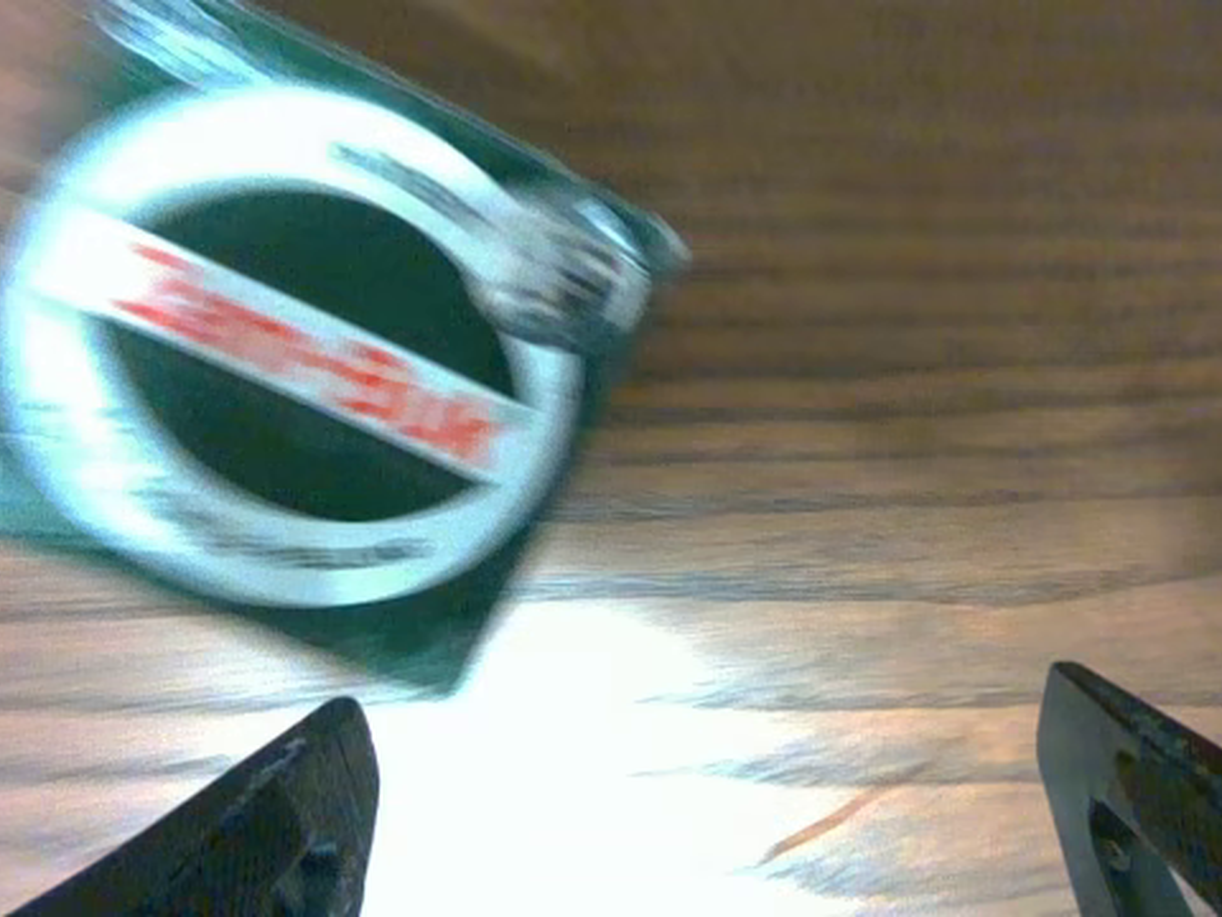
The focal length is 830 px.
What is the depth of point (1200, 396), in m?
0.135
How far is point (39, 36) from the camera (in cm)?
9.9
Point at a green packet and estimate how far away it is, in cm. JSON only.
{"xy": [322, 291], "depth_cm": 10.1}
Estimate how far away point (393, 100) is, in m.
0.103
